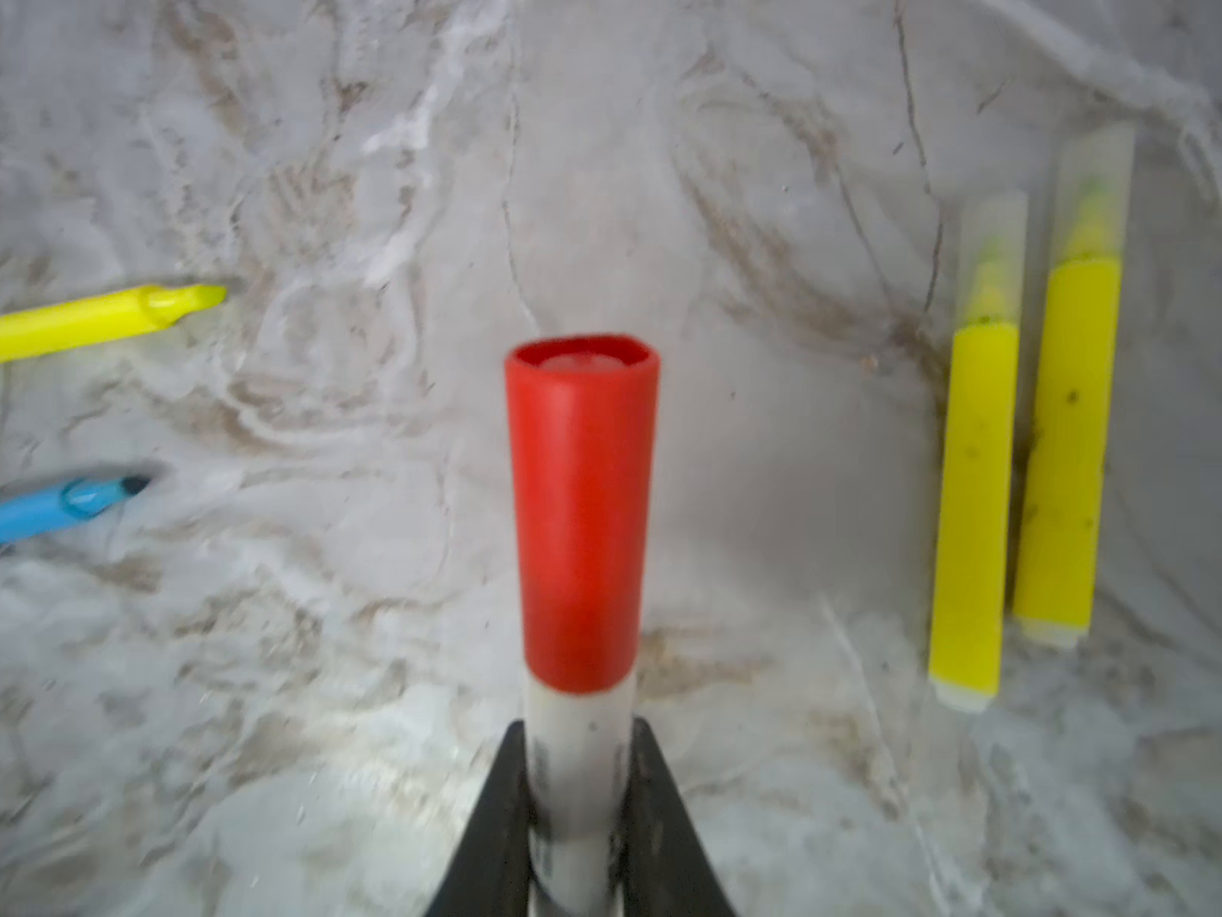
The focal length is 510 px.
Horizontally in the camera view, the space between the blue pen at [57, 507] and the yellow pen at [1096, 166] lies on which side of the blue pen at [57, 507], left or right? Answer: right
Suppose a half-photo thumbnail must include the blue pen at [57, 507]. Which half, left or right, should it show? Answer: left
